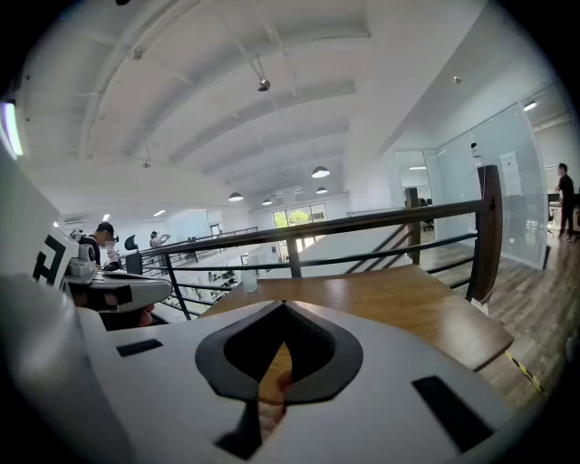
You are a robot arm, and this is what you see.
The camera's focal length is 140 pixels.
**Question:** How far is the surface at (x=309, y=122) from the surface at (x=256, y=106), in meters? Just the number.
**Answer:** 1.409

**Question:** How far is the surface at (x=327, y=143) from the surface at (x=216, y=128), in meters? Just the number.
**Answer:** 3.169

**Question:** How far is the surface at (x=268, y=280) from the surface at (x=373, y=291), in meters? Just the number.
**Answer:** 0.550

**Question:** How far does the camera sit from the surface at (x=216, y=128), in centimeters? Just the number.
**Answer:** 265.6

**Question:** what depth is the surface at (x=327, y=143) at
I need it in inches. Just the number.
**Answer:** 145.9

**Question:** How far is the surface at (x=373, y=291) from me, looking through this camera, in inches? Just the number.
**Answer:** 18.7

